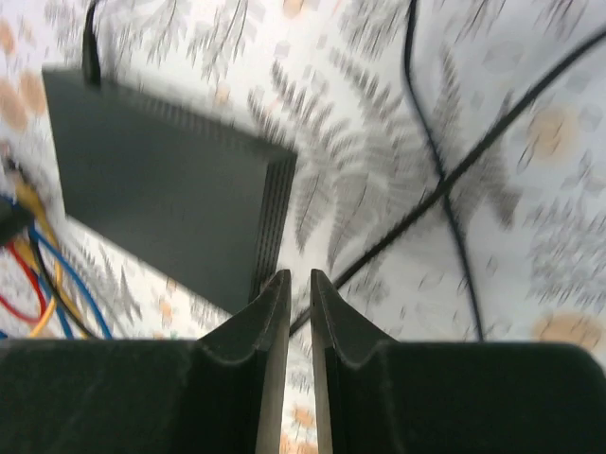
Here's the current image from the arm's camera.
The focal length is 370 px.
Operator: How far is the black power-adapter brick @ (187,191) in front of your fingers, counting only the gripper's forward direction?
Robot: Roughly 0.053 meters
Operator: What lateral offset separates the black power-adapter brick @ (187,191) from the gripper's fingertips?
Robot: 0.056 meters left
